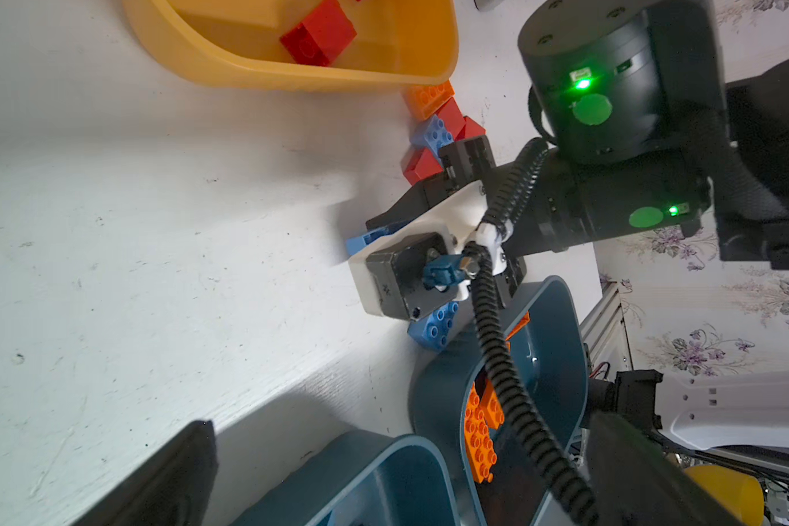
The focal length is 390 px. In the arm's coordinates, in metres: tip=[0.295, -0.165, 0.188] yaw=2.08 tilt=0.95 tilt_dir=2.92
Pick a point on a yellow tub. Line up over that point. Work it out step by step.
Yellow tub: pixel (209, 19)
Where the gripper would land: (188, 360)
Offset right in the picture: about -0.009 m (measured parallel to the ground, though from here the point appears right of the landing spot)
Offset up in the picture: about 0.196 m
Picture right, in the arm's axes = (cos(yaw), sin(yaw)) = (cos(2.08), sin(2.08)) = (-0.487, 0.873)
Picture up, in the arm's axes = (-sin(yaw), cos(yaw)) = (-0.873, -0.487)
Move = offset right * picture right + offset up * picture up = -0.009 * (-0.487, 0.873) + 0.196 * (-0.873, -0.487) = (-0.167, -0.103) m
New position = tip + move = (0.295, -0.165) + (-0.167, -0.103) = (0.128, -0.268) m
Distance to move = sqrt((-0.167)^2 + (-0.103)^2) = 0.196 m
Lined up to begin with (within 0.02 m)? 0.196 >= 0.02, so no
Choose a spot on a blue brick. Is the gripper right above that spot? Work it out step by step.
Blue brick: pixel (434, 331)
Where the gripper would land: (188, 360)
Offset right in the picture: about 0.196 m
Offset up in the picture: about 0.004 m
Picture right, in the arm's axes = (cos(yaw), sin(yaw)) = (cos(2.08), sin(2.08)) = (-0.487, 0.873)
Picture up, in the arm's axes = (-sin(yaw), cos(yaw)) = (-0.873, -0.487)
Move = offset right * picture right + offset up * picture up = 0.196 * (-0.487, 0.873) + 0.004 * (-0.873, -0.487) = (-0.099, 0.169) m
New position = tip + move = (0.295, -0.165) + (-0.099, 0.169) = (0.196, 0.004) m
Distance to move = sqrt((-0.099)^2 + 0.169^2) = 0.196 m
Lined up (within 0.02 m)? 0.196 >= 0.02, so no
